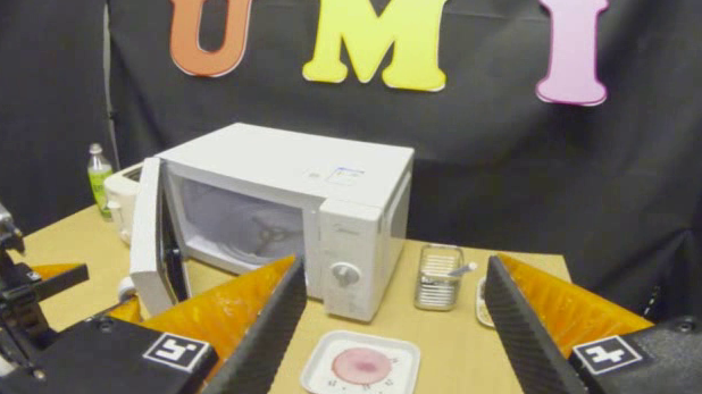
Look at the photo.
Tell me the distance from the viewpoint to the microwave at (293, 182). Answer in millimetres. around 536mm
Tell me the distance from the viewpoint to the plate at (327, 385). Answer in millimetres. around 447mm
Tell me the distance from the viewpoint to the spot at (294, 90). Answer in millimetres. around 877mm
Tell me the distance from the viewpoint to the spot at (595, 168). Answer in millimetres. around 712mm
Tell me the distance from the viewpoint to the spot at (244, 145). Answer in millimetres. around 667mm
Tell me the distance from the viewpoint to the spot at (429, 56). Answer in millimetres. around 749mm
